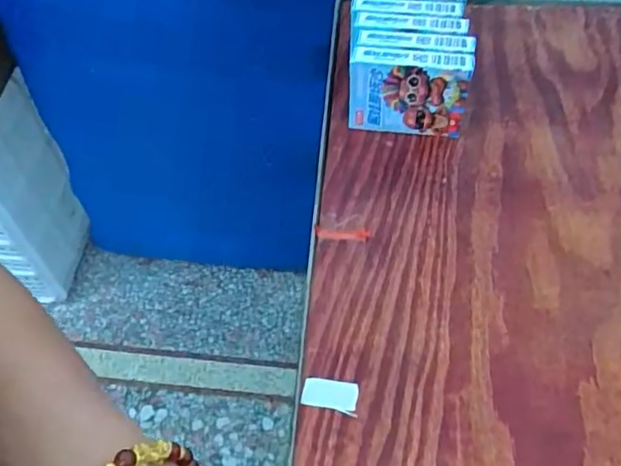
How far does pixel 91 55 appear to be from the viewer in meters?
0.84

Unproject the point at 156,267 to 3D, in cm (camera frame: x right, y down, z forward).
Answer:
(-32.3, 7.3, 118.9)

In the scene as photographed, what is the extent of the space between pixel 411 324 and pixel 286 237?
0.79 m

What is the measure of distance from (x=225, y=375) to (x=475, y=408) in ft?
2.51

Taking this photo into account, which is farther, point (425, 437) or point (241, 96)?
point (241, 96)

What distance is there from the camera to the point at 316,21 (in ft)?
2.56

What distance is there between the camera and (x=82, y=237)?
3.973ft

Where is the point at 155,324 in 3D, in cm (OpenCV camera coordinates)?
(-30.3, 18.0, 111.1)

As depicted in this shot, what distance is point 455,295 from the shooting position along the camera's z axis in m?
0.38

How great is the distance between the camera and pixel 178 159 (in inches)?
40.60

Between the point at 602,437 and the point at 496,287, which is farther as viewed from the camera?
the point at 496,287

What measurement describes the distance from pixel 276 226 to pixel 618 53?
0.71m

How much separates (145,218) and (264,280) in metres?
0.27

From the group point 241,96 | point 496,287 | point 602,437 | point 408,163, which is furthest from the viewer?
point 241,96

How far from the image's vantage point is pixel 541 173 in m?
0.44

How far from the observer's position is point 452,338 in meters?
0.36

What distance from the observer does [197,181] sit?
1068mm

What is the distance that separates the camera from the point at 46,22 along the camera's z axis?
31.46 inches

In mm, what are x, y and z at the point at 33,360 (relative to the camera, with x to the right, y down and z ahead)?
(-126, 58, 258)

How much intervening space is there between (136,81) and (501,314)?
717mm

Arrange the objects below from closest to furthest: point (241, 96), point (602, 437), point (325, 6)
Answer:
point (602, 437), point (325, 6), point (241, 96)

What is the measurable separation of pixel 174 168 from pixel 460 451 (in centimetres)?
84.0

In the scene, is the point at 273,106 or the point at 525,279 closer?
the point at 525,279
